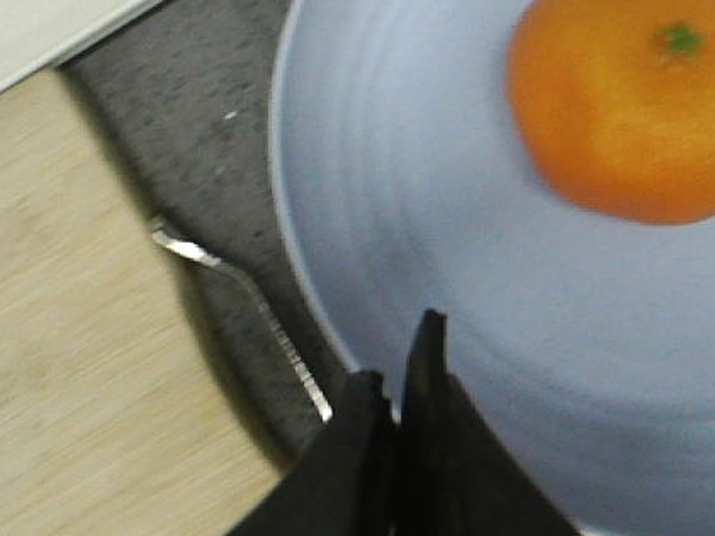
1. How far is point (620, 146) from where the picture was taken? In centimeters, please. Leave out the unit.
19.4
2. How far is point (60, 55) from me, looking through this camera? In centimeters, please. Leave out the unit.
27.0
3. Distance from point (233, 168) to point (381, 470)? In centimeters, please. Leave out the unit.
18.1
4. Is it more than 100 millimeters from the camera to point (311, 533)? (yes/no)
No
